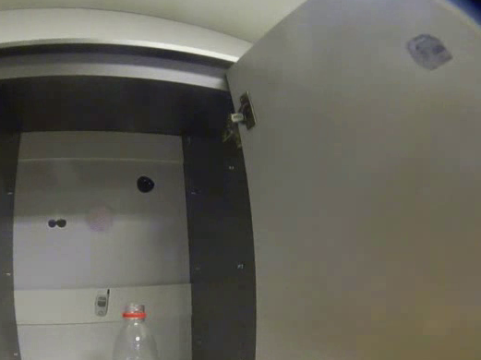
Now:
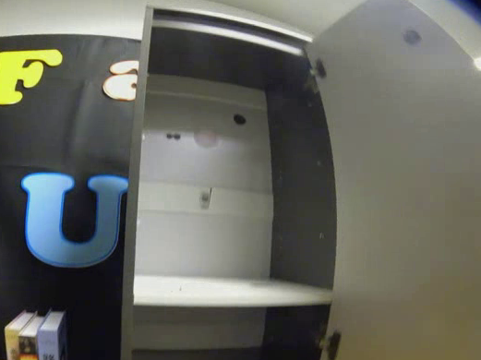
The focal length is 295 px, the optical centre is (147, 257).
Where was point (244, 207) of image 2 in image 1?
[153, 306]
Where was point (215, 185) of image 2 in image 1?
[114, 283]
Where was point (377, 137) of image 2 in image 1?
[337, 259]
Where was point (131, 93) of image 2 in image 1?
hidden
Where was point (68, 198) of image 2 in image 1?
out of view
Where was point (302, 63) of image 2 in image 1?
[222, 101]
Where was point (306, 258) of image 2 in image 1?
out of view
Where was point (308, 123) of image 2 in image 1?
[231, 199]
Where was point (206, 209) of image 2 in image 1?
[103, 315]
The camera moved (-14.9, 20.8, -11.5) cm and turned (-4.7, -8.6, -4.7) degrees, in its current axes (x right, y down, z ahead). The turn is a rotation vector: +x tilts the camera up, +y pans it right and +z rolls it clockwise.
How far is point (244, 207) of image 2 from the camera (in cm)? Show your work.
Same point in image 1: (153, 306)
Lens distortion: too large to triangulate
Depth ≈ 69.6 cm
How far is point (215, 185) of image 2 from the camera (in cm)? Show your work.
Same point in image 1: (114, 283)
Lens distortion: too large to triangulate
Depth ≈ 69.2 cm
